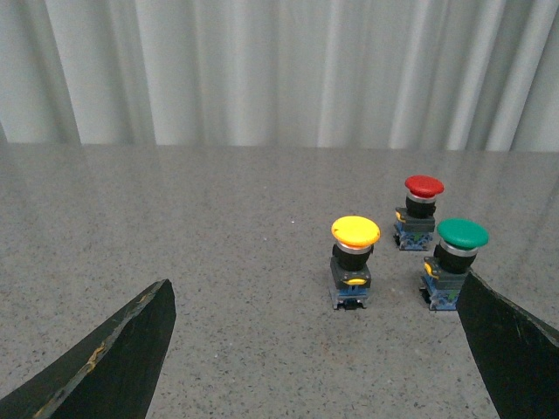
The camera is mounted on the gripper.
<question>Between the green-capped button located at column 460, row 233 and the red-capped button located at column 424, row 187, which sits closer to the robot's fingertips?</question>
<answer>green-capped button</answer>
<question>Taking the green-capped button located at column 460, row 233 as the reference point, is the yellow cap located at column 354, row 230 to the right or to the left in the picture?</question>
<answer>left</answer>
